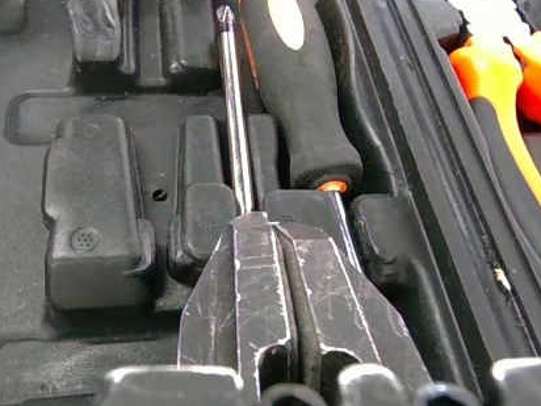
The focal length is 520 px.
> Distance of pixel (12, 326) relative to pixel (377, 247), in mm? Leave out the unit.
86
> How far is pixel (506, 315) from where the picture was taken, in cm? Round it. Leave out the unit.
11
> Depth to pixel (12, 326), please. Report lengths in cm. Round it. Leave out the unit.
12
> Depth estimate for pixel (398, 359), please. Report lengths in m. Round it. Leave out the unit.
0.06
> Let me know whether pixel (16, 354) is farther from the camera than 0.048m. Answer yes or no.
Yes.
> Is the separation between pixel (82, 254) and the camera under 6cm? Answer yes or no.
No.
